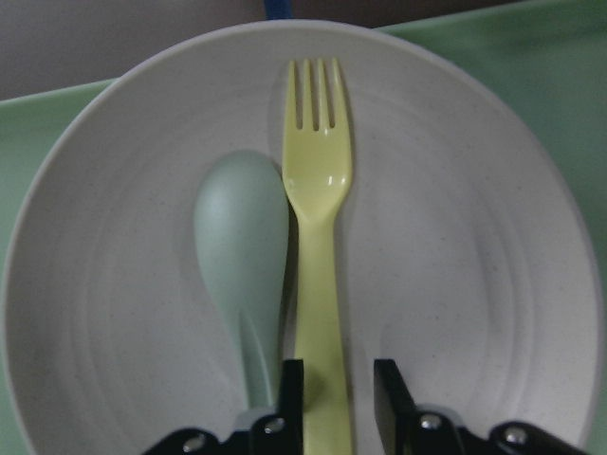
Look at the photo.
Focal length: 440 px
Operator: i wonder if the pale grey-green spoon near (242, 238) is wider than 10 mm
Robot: yes
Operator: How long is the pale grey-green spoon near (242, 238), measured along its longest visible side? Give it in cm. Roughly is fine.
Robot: 8 cm.
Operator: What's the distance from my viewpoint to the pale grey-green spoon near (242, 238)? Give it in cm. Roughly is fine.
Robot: I'd say 16 cm.
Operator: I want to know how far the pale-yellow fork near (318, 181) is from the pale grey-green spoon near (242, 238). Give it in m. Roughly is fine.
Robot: Roughly 0.03 m.
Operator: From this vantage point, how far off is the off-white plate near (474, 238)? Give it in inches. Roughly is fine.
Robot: It's about 6 in away.
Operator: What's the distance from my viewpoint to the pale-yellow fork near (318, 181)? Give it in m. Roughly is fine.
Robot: It's roughly 0.16 m from the lens.
